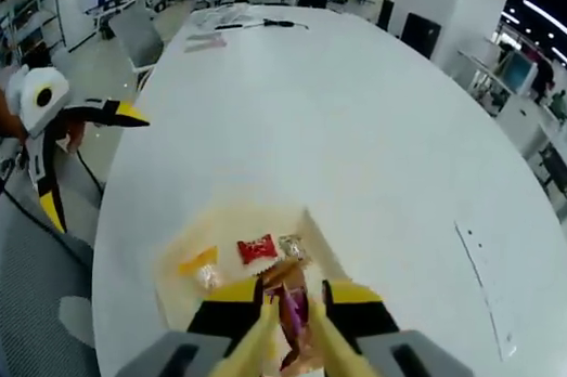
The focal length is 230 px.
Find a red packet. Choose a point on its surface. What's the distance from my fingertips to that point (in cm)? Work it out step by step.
Where the fingertips would meet: pixel (314, 272), depth ≈ 12.8 cm
Red packet: pixel (257, 249), depth ≈ 25.0 cm
Forward = object depth - fingertip depth = 25.0 - 12.8 = 12.2 cm
Right of the fingertips ≈ -5.5 cm
Down from the fingertips ≈ 2.5 cm
Total distance = sqrt(forward^2 + right^2 + down^2) = sqrt(12.2^2 + (-5.5)^2 + 2.5^2) = 13.6 cm
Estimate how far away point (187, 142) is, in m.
0.36
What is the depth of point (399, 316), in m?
0.23
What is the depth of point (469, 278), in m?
0.26
